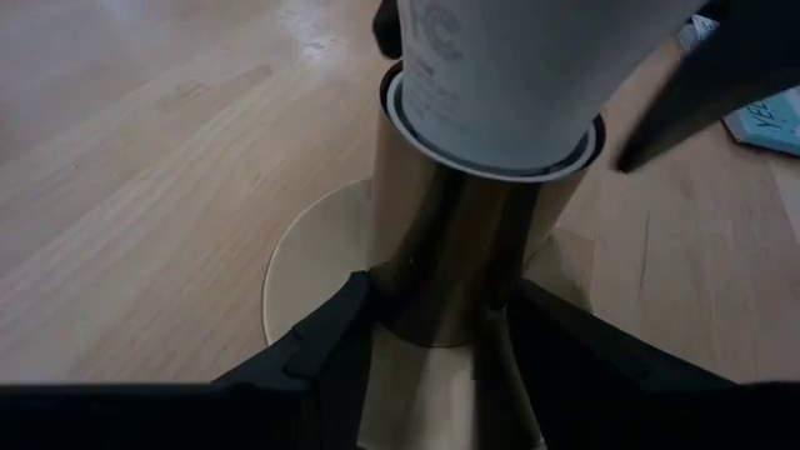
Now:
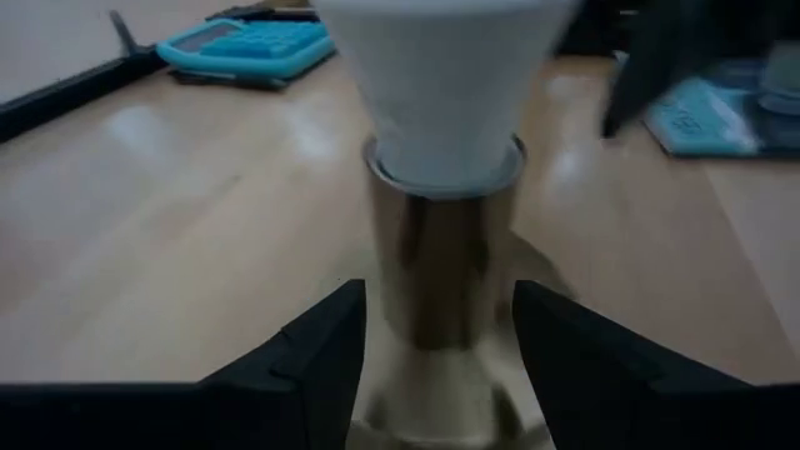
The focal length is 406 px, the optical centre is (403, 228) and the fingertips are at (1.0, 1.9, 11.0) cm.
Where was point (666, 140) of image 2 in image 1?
[738, 130]
